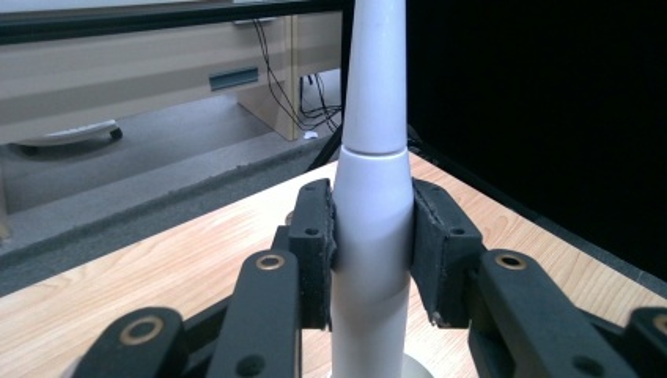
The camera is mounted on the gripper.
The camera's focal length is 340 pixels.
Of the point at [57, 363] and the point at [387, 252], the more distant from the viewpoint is the point at [57, 363].
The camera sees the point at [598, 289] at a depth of 0.384 m.
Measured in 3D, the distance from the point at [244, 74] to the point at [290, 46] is 0.228 m.
